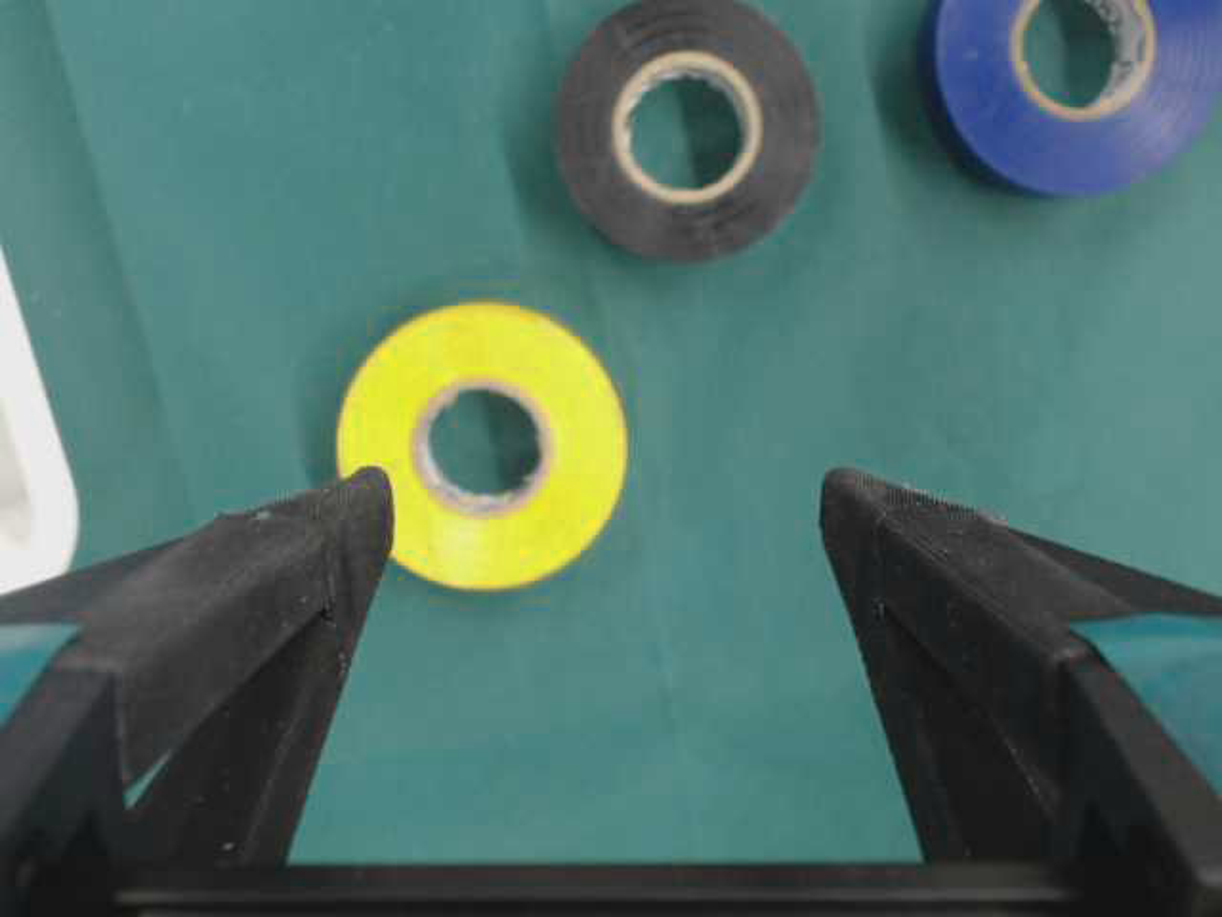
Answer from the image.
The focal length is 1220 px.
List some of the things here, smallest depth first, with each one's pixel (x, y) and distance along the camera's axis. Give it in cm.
1. black tape roll: [728, 44], 30.4 cm
2. blue tape roll: [1165, 85], 31.0 cm
3. yellow tape roll: [447, 535], 31.8 cm

